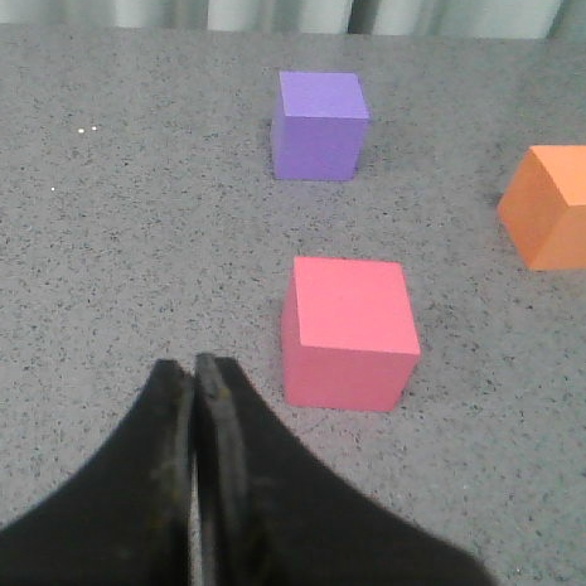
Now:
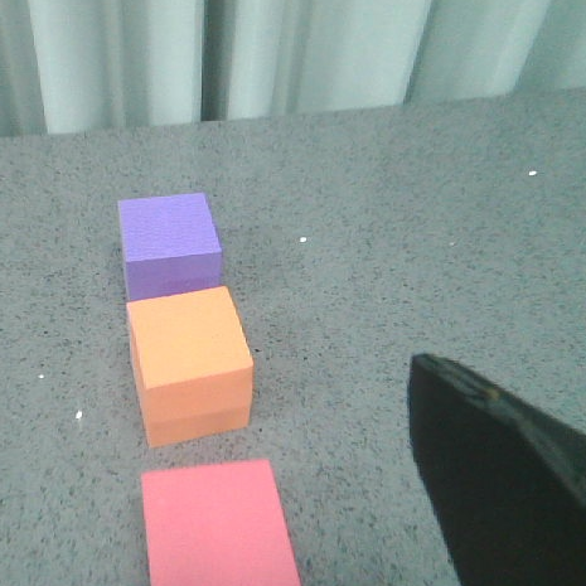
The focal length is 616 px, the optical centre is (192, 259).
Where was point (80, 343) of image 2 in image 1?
[231, 187]
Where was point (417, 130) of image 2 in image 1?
[558, 61]
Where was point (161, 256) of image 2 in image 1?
[316, 115]
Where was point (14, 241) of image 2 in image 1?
[179, 107]
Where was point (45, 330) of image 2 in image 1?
[203, 174]
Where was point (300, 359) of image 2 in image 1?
[423, 224]
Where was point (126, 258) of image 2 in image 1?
[285, 114]
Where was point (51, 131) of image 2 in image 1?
[211, 28]
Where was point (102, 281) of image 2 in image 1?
[252, 145]
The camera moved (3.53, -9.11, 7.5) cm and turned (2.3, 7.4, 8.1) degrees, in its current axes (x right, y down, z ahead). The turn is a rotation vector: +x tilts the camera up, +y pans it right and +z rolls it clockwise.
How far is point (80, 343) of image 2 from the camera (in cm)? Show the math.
Same point in image 1: (231, 187)
Lens distortion: small
Without the rotation = (231, 187) rotated by (-2.3, -7.4, -8.1) degrees = (143, 213)
Shift in y = 213 - 343 = -130 px
Pixels from centre = 213 - 259 = -46 px
Depth = (focal length * move down - pixels from centre * move ahead) / shift = (616 * (-9.11) - (-46) * 7.5) / (-130) = (-5611.76 - (-345)) / (-130) = -5266.76 / (-130) = 40.5 cm
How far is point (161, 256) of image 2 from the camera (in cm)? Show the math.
Same point in image 1: (316, 115)
Lens distortion: small
Without the rotation = (316, 115) rotated by (-2.3, -7.4, -8.1) degrees = (215, 133)
Shift in y = 133 - 256 = -123 px
Pixels from centre = 133 - 259 = -126 px
Depth = (focal length * move down - pixels from centre * move ahead) / shift = (616 * (-9.11) - (-126) * 7.5) / (-123) = (-5611.76 - (-945)) / (-123) = -4666.76 / (-123) = 37.9 cm
